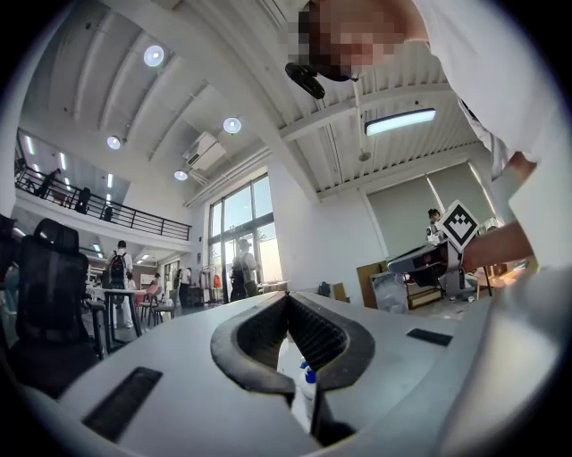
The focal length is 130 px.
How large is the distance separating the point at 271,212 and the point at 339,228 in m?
2.19

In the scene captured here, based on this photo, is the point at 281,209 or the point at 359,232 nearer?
the point at 359,232

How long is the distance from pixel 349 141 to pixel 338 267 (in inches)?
103.08

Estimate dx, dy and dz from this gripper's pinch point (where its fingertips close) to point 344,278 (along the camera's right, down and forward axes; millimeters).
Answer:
(1323, 1129, 2708)

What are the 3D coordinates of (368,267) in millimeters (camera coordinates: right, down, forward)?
(1825, 893, 2648)

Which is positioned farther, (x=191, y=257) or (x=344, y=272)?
(x=191, y=257)

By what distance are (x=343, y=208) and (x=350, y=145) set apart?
1488mm

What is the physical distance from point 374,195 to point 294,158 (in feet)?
7.93

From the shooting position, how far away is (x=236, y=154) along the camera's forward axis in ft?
17.25

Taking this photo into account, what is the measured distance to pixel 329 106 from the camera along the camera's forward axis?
4.572 feet

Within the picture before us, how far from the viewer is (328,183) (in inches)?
124.99

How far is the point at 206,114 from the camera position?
3.49 m

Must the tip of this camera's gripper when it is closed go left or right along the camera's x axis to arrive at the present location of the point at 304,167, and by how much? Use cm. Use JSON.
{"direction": "right", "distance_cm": 33.3}

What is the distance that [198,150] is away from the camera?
376.9 cm

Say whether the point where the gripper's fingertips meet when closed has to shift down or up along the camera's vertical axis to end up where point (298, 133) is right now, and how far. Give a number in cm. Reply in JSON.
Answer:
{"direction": "up", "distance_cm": 127.8}

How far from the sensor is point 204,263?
16.121ft

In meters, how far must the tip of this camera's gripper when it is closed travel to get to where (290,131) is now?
1.95

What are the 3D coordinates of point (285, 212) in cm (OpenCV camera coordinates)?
(-0.7, -40.0, 380.6)

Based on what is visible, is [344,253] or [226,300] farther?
[226,300]

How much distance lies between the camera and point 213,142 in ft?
12.93

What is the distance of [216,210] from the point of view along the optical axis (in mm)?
5781

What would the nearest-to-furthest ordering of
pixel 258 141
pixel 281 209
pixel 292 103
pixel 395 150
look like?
pixel 292 103
pixel 395 150
pixel 281 209
pixel 258 141

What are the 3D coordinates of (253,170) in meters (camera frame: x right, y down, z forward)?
(-1.215, -2.110, 4.793)

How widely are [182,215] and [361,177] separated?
741.4 cm

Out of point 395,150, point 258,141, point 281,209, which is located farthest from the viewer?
point 258,141

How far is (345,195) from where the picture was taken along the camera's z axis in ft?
10.61

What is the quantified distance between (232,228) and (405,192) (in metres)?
5.60
